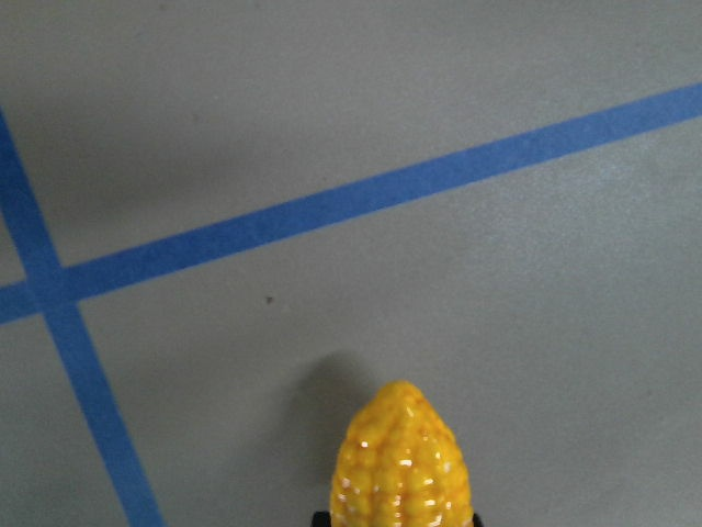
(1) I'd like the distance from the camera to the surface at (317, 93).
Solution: ~144 millimetres
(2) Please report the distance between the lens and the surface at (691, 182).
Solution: ~161 millimetres
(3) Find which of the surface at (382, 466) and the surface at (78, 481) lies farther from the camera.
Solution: The surface at (78, 481)
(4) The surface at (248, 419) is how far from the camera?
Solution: ~156 millimetres
